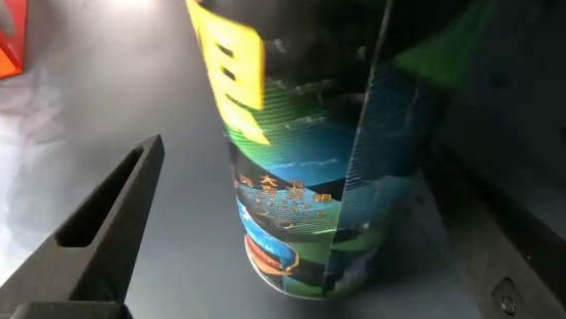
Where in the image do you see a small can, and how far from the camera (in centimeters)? (x=322, y=178), 7.5 cm
